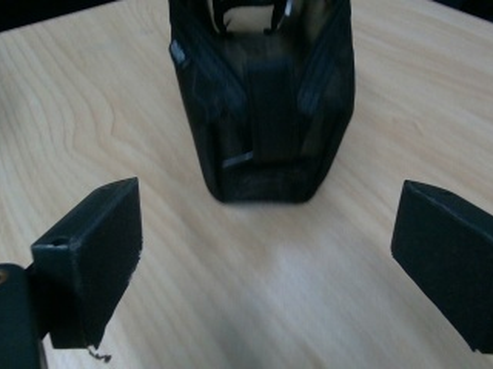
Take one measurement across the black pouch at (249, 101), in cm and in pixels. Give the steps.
Actual size ≈ 8.0 cm
Endpoints: (184, 101), (353, 101)
Apparent size = 353 − 184 = 169 px
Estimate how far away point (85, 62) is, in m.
0.28
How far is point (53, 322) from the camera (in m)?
0.07
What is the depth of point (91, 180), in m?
0.20
